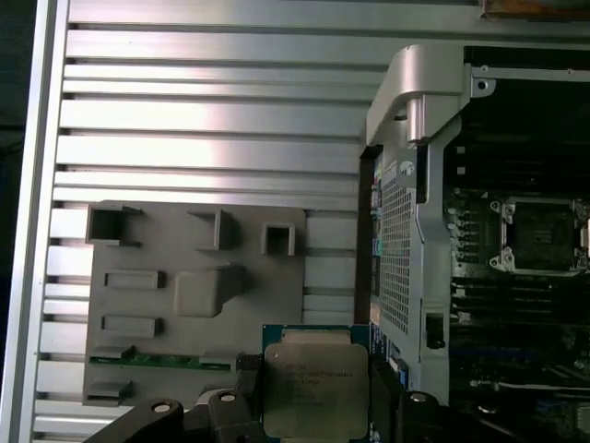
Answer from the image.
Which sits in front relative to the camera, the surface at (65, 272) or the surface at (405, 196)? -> The surface at (405, 196).
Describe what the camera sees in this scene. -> A black gripper at the bottom of the view holds a square metal-topped processor above a work surface of ribbed silver metal. A grey fixture with several raised holders sits on the left, and an open metal computer chassis with a dark circuit board is on the right.
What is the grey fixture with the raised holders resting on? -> It is resting on the ribbed silver metal surface.
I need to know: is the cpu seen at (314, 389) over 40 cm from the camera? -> No.
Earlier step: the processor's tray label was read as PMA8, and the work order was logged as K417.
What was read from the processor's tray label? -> PMA8
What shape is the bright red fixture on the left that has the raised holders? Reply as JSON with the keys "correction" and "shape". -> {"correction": "the fixture is grey, not bright red", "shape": "roughly rectangular"}
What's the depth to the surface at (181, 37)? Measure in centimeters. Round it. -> 40 cm.
